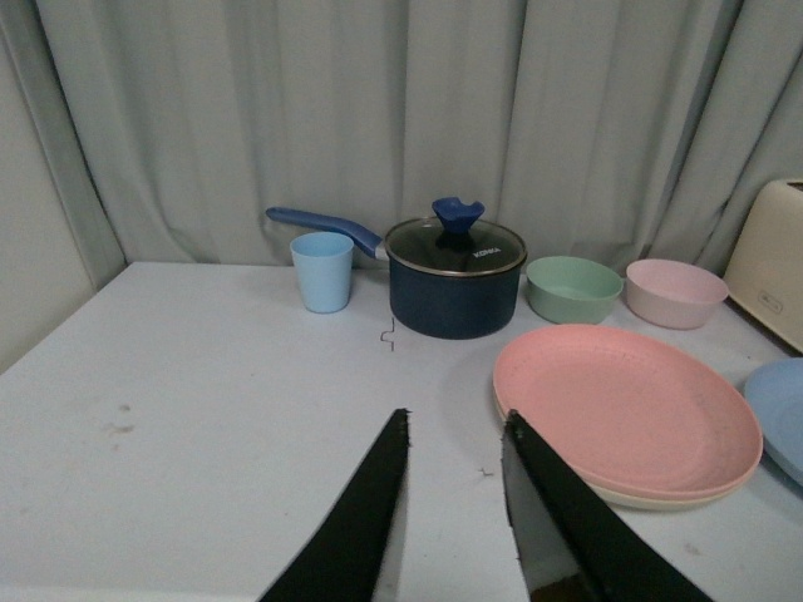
Move the end effector until it points at the pink plate located at 656,432 — how far in each direction, sideways and vertical? right by 8.6 in and down by 9.8 in
How far does the TCP still need to travel forward to reach the level of the pink plate located at 656,432? 9.9 in
